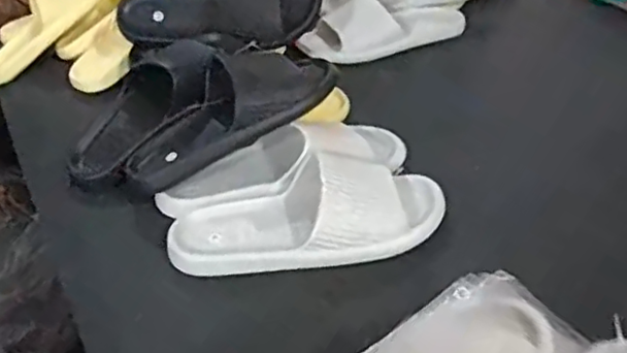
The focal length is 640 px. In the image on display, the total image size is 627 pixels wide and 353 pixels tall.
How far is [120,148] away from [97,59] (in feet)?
0.87

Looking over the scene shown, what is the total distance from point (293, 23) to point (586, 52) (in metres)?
0.59

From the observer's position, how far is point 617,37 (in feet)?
3.81

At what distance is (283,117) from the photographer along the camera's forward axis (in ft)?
2.34

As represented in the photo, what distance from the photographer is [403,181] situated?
710 mm

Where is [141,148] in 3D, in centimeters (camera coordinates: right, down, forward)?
(-20.3, -3.3, 74.8)

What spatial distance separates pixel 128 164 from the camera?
2.423ft

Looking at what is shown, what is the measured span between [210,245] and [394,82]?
55.7 centimetres

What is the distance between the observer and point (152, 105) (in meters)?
0.76

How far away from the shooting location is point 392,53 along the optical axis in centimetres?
101.9

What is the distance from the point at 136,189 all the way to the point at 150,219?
49mm

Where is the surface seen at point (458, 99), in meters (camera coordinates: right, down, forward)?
(0.250, -0.133, 1.121)

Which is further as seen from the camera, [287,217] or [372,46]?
[372,46]

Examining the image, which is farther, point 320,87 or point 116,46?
point 116,46

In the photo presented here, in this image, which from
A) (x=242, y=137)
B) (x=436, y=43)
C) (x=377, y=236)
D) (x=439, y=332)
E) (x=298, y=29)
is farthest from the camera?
(x=436, y=43)

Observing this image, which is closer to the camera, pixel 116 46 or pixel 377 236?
pixel 377 236

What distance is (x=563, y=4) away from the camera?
3.916ft

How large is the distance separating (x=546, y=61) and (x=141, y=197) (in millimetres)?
812

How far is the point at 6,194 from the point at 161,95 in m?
0.40

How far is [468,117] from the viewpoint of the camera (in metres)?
1.12

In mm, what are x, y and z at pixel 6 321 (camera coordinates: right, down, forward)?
(-482, 227, 988)

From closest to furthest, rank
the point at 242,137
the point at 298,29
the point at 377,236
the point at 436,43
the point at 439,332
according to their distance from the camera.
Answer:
the point at 439,332
the point at 377,236
the point at 242,137
the point at 298,29
the point at 436,43

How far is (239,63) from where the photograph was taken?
72.8cm
